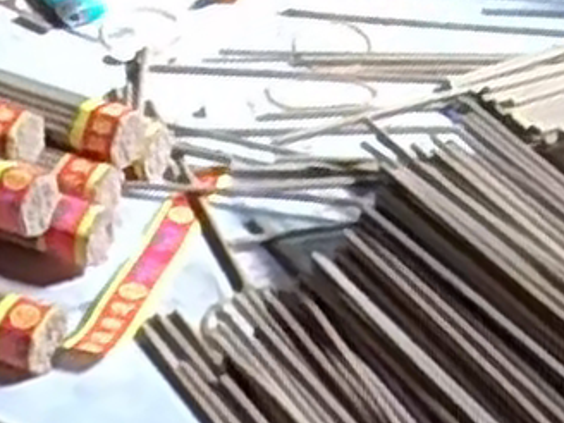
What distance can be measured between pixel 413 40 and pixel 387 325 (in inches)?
8.52

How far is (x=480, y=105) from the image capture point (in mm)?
606

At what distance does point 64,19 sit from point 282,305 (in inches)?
9.03

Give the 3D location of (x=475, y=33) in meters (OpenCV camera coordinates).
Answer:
(0.103, -0.096, 0.672)

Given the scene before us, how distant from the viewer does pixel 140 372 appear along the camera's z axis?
502 millimetres

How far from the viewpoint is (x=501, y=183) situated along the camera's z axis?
0.540m

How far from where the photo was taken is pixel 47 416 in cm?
48.6

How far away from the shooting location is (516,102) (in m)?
0.605

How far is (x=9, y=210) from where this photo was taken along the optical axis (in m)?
0.505

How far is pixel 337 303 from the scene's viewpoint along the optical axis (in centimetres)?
51.3

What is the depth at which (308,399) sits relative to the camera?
0.486 m

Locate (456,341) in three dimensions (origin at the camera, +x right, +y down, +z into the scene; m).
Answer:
(0.067, 0.050, 0.485)

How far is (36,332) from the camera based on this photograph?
48.8 centimetres

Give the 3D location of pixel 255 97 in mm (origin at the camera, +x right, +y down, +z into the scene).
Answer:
(-13, -56, 628)
